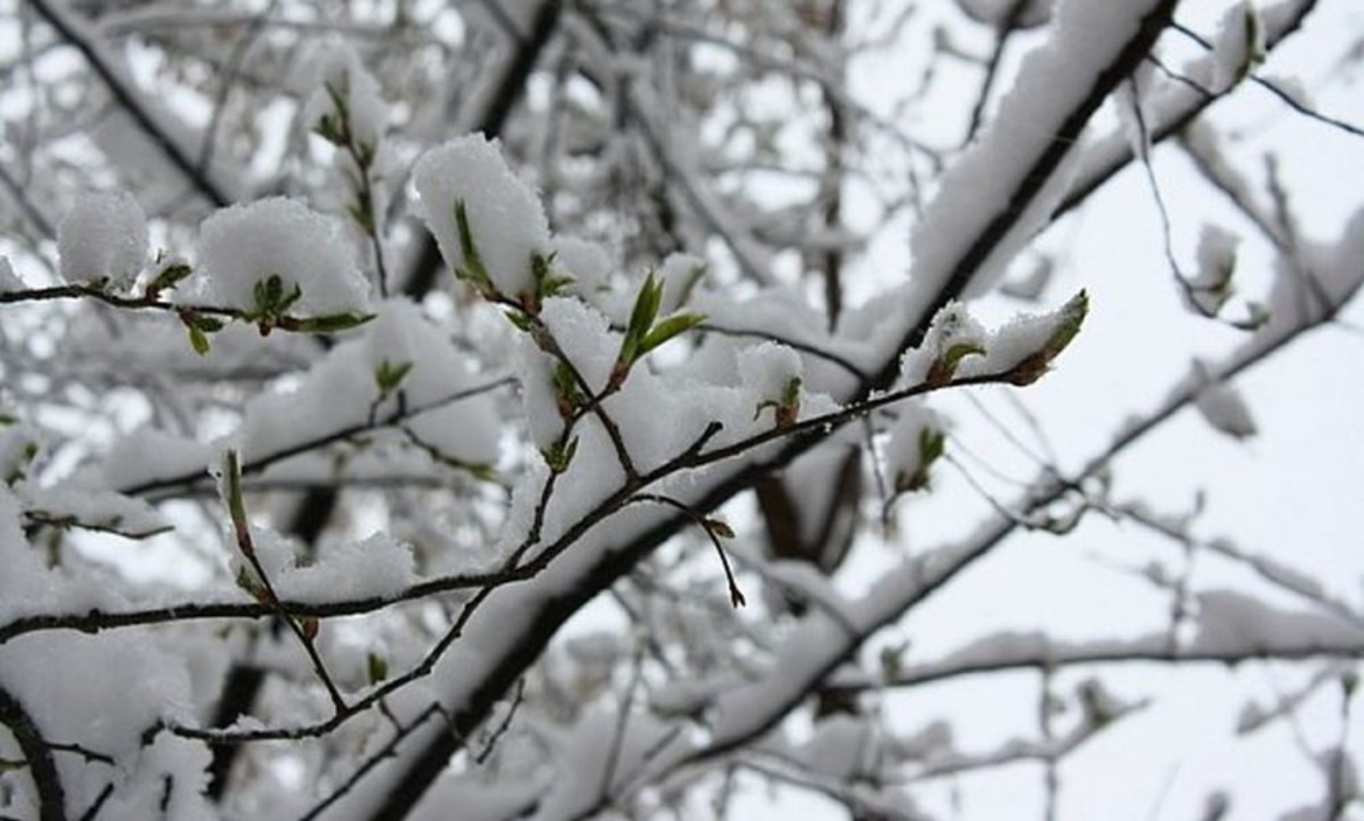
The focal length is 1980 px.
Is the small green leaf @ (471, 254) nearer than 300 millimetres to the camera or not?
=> No
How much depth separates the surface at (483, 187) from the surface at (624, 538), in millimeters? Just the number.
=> 213
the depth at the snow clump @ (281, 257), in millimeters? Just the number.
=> 605
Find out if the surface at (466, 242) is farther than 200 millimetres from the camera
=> Yes
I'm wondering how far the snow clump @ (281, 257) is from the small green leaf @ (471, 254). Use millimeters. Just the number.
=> 67
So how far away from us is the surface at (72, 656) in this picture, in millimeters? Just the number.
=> 718
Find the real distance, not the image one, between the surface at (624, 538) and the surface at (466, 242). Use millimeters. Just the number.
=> 249
